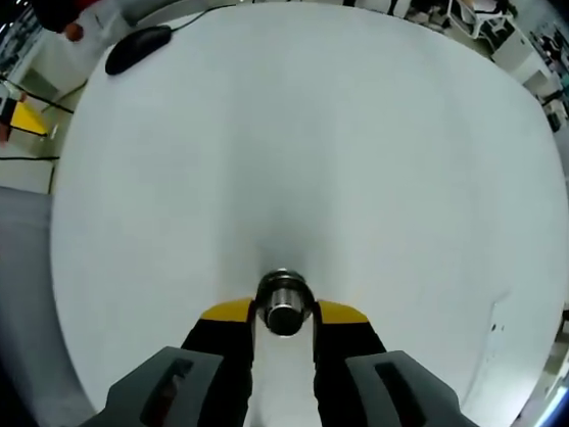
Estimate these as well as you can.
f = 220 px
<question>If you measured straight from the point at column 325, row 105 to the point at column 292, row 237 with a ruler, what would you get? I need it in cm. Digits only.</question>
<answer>12.1</answer>
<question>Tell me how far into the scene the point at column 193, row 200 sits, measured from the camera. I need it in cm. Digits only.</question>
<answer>16.4</answer>
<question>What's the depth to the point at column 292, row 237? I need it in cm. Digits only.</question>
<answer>16.2</answer>
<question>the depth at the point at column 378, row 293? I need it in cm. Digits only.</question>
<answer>15.6</answer>
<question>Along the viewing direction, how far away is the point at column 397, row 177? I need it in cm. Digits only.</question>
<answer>17.0</answer>
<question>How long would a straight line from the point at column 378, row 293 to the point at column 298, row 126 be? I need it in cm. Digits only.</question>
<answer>15.4</answer>
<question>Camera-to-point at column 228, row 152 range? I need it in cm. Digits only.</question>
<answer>17.0</answer>
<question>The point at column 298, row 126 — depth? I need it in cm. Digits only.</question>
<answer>17.4</answer>
